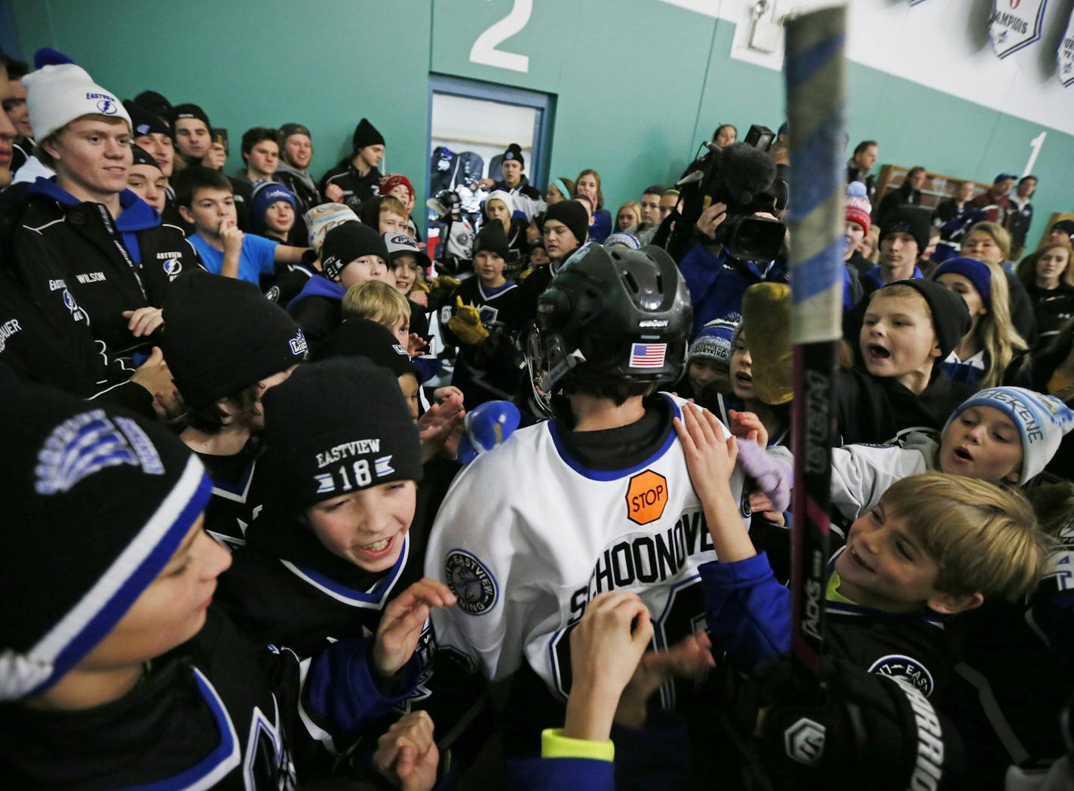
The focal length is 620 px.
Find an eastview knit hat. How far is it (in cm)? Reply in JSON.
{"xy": [336, 433], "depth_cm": 85.5}
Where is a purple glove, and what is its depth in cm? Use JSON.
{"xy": [766, 472], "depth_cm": 96.1}
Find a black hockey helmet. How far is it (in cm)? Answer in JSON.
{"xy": [611, 320], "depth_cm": 86.9}
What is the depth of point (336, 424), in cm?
86.2
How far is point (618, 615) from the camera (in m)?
0.73
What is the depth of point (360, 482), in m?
0.86
